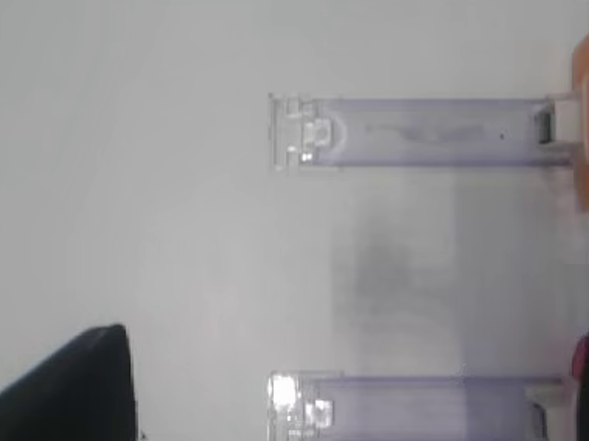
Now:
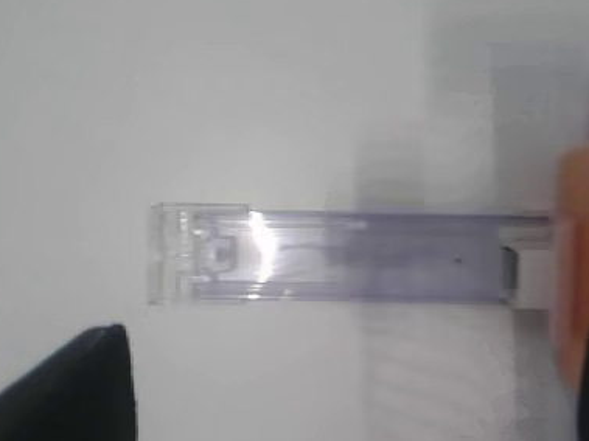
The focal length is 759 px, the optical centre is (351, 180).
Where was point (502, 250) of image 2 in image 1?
[536, 119]
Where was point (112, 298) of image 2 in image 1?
[237, 172]
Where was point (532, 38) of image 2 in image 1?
out of view
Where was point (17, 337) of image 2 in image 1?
[161, 205]
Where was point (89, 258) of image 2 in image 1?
[219, 141]
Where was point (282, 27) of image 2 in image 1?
out of view
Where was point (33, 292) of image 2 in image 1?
[174, 169]
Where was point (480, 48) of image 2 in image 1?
out of view
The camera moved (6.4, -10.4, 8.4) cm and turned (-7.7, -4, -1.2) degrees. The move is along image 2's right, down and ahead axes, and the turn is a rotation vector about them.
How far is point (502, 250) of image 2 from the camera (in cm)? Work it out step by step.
Same point in image 1: (536, 119)
Lens distortion: small
Without the rotation = (536, 119) rotated by (7.7, 4, 1.2) degrees = (600, 17)
Parallax in y = 17 - 250 = -233 px
Pixels from centre = 17 - 180 = -163 px
Depth = (focal length * move down - pixels from centre * move ahead) / parallax = (759 * (-10.4) - (-163) * 8.4) / (-233) = (-7893.6 - (-1369.2)) / (-233) = -6524.4 / (-233) = 28.0 cm
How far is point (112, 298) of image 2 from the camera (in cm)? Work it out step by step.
Same point in image 1: (237, 172)
Lens distortion: small
Without the rotation = (237, 172) rotated by (7.7, 4, 1.2) degrees = (291, 68)
Parallax in y = 68 - 298 = -230 px
Pixels from centre = 68 - 180 = -112 px
Depth = (focal length * move down - pixels from centre * move ahead) / parallax = (759 * (-10.4) - (-112) * 8.4) / (-230) = (-7893.6 - (-940.8)) / (-230) = -6952.8 / (-230) = 30.2 cm
